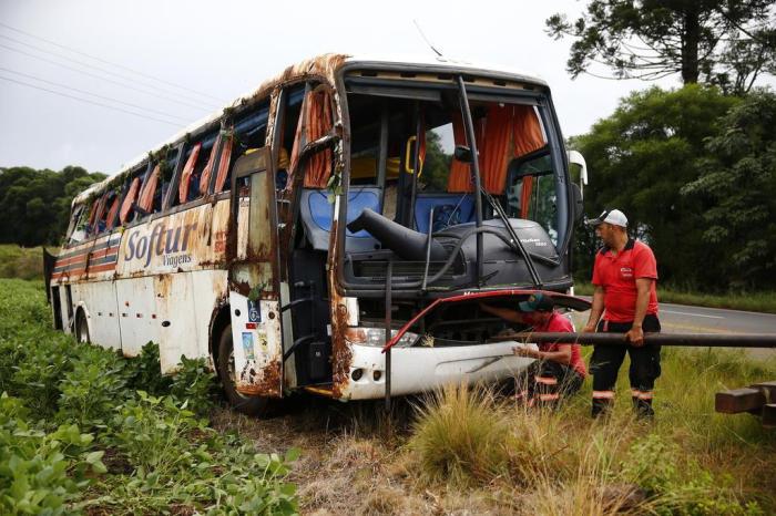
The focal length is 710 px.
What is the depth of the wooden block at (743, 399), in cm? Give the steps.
Opposite edges: (714, 402), (766, 400)
Physical size: about 30.0 cm
Size in the image = sqrt((766 - 714)^2 + (402 - 400)^2) = 52 px
Depth = focal length * physical size / size in the image = 710 * 30.0 / 52 = 409.6 cm
